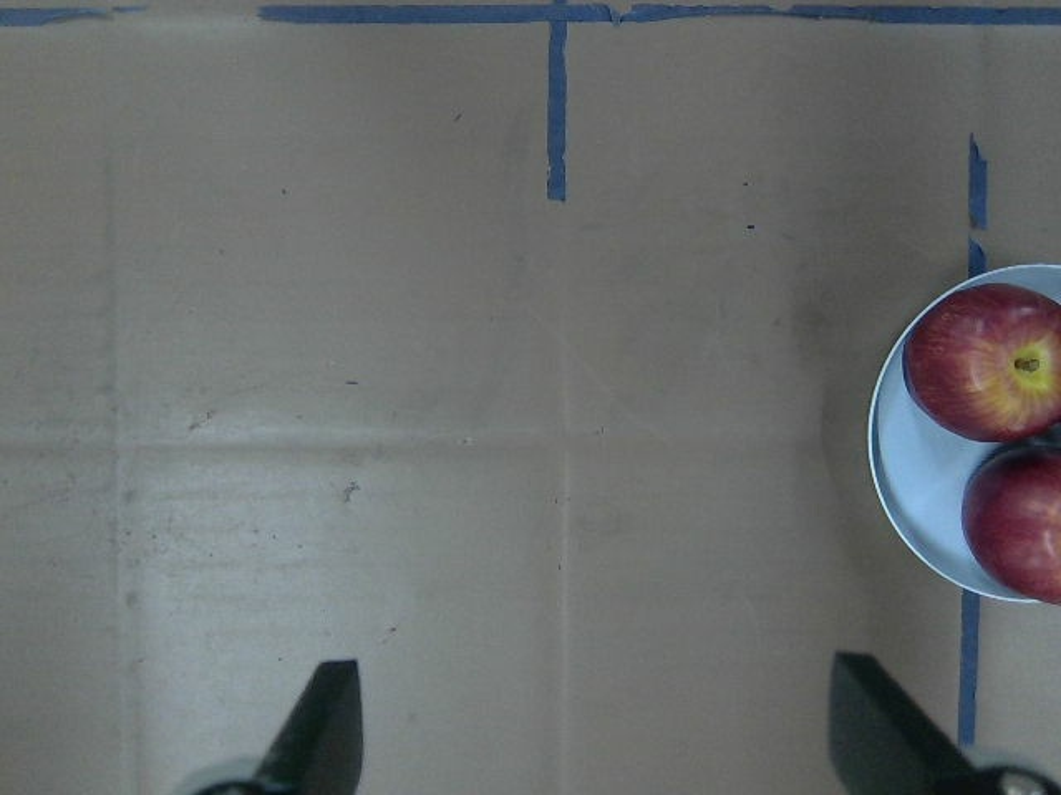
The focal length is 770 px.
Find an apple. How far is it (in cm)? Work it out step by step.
Pixel: (982, 355)
Edge pixels: (982, 284), (982, 441)
Apparent span = 441 - 284 = 157 px
Real span ≈ 7.7 cm
Distance from the camera = focal length × real span / apparent span = 770 × 7.7 / 157 = 37.8 cm
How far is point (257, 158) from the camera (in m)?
0.421
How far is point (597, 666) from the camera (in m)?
0.431
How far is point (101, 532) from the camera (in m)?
0.427
